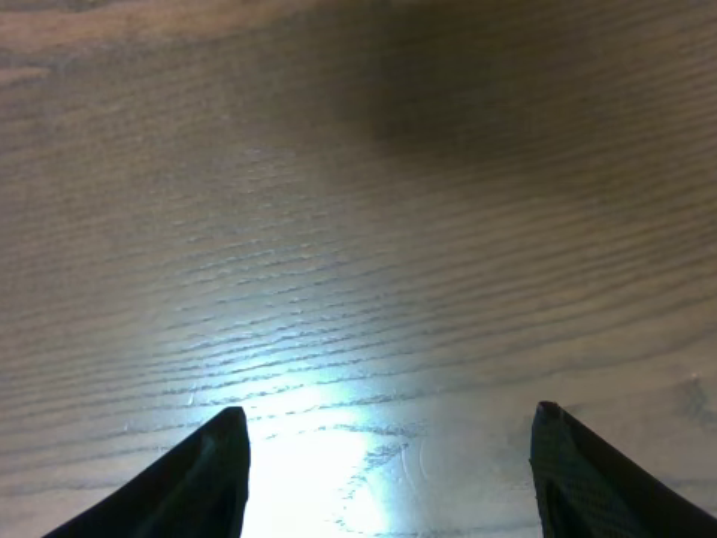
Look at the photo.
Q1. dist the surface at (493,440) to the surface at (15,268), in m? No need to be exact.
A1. ~0.21 meters.

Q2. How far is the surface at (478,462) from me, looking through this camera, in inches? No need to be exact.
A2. ~8 inches.

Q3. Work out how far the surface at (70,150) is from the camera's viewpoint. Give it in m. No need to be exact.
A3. ~0.20 meters.

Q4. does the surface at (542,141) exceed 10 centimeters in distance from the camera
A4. Yes.

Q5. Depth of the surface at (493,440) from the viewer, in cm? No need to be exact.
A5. ~21 centimeters.

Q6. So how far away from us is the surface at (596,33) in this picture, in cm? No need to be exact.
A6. ~19 centimeters.

